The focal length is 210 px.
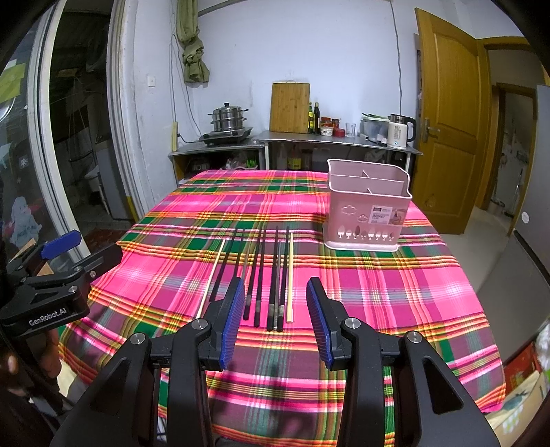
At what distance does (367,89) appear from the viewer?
4.436 ft

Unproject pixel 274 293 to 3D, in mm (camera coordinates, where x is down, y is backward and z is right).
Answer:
(89, -294, 0)

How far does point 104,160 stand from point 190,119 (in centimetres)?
92.1

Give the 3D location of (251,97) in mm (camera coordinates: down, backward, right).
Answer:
(-1146, -1554, -190)

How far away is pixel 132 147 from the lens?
1084 millimetres

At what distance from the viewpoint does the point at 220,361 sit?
63 millimetres

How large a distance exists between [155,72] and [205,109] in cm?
67.4

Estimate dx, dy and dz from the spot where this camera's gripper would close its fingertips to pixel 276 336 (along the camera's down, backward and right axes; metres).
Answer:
(0.091, -0.107, 0.002)

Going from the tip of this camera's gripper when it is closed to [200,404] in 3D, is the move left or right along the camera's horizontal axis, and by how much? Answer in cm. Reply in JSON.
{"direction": "left", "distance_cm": 2.2}

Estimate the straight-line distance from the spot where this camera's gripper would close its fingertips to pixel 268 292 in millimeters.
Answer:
178

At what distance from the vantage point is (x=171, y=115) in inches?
51.42

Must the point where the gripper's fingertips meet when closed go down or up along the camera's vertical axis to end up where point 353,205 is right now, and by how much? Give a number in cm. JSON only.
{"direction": "up", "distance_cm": 7.8}

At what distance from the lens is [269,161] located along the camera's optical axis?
1.466m

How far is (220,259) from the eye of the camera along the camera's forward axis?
1.193 ft

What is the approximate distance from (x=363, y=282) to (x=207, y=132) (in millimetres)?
1912

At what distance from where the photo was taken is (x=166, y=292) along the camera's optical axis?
0.971 feet

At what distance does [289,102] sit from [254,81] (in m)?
0.371

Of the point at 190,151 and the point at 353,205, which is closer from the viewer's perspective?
the point at 353,205

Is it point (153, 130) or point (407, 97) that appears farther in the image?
point (407, 97)

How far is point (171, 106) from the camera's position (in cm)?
128.1

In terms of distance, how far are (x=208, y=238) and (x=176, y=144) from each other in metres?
1.363

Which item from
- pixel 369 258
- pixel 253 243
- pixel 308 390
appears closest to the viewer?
pixel 308 390

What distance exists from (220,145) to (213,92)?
69.2 cm

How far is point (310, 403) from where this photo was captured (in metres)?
0.160

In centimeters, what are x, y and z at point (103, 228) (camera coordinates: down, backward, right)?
(-2.6, -178.7, -188.8)

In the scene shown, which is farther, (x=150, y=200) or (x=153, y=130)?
(x=150, y=200)

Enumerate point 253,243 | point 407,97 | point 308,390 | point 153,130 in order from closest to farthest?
point 308,390 → point 253,243 → point 153,130 → point 407,97
